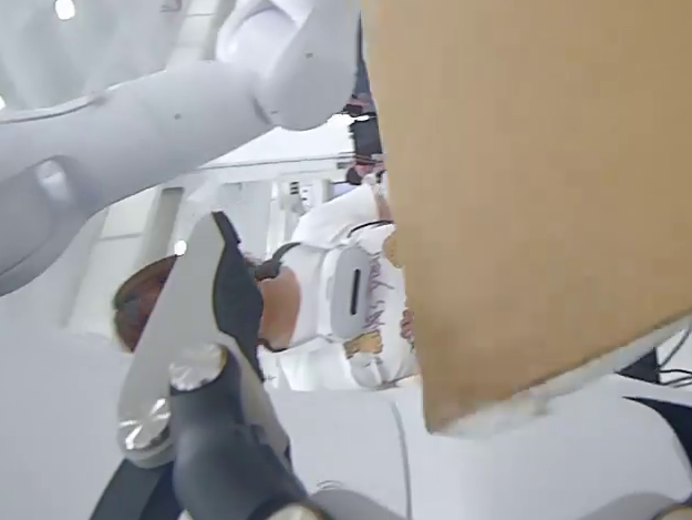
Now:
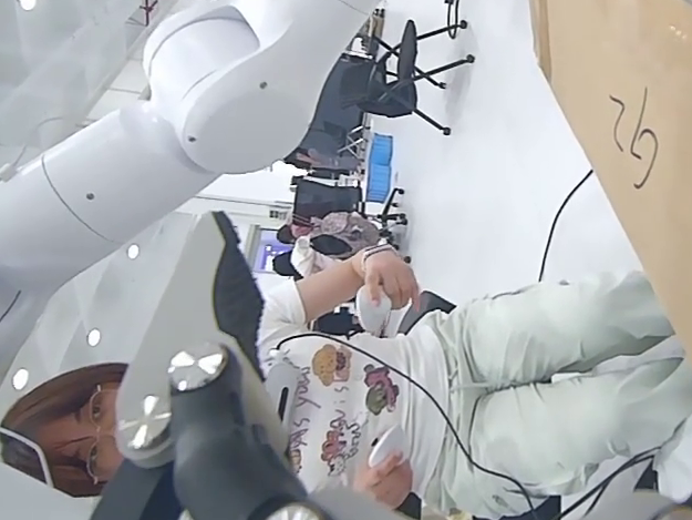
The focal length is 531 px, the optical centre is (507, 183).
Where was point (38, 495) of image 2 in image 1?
[81, 348]
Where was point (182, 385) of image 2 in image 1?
on the gripper
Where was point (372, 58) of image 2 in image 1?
out of view
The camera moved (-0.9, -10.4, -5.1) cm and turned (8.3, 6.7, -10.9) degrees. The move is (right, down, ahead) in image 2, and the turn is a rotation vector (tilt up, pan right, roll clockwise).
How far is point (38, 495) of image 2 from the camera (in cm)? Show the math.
Same point in image 1: (81, 348)
Lens distortion: too large to triangulate
Depth ≈ 29.5 cm
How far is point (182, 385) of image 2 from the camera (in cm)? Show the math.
Same point in image 1: it moves with the camera, so can't triangulate
Depth ≈ 7.7 cm
